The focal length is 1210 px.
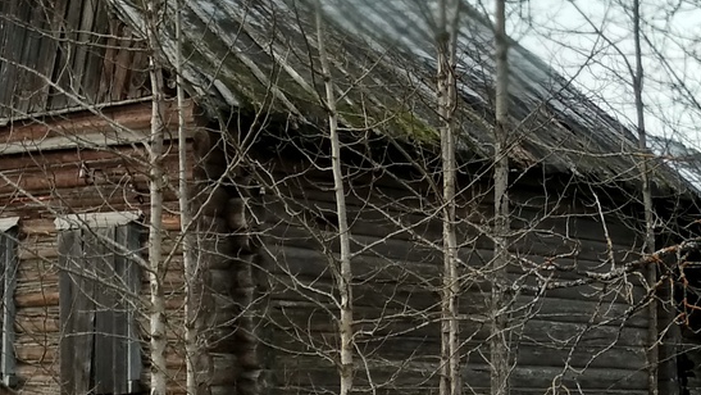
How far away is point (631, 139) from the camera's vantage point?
1197cm

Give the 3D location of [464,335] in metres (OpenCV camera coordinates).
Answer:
(0.93, 1.13, 9.92)

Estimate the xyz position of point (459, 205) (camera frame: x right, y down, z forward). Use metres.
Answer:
(0.68, 0.05, 7.55)

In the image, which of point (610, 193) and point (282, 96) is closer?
point (282, 96)

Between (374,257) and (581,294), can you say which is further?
(581,294)

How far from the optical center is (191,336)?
19.7 ft

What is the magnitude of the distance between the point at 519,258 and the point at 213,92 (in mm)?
2694

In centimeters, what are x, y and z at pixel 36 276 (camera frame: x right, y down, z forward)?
(-249, 62, 959)

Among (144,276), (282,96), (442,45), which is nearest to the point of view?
(442,45)

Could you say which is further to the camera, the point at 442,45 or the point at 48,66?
the point at 48,66

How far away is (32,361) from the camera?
31.3 feet

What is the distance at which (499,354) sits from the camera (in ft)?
29.2

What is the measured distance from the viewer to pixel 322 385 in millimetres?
8807

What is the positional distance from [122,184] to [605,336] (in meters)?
5.16

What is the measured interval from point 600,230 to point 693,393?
8.44ft

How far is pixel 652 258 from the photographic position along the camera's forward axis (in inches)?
194

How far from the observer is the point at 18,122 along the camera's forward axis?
9.69 meters

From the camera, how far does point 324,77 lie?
6.38 m

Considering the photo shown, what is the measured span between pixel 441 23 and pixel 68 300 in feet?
14.0

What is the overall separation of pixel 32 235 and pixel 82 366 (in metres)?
1.49

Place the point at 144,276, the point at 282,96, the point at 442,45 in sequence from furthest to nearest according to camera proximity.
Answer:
the point at 144,276, the point at 282,96, the point at 442,45

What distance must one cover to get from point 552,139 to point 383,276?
217 centimetres

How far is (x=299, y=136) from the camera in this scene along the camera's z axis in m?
8.64
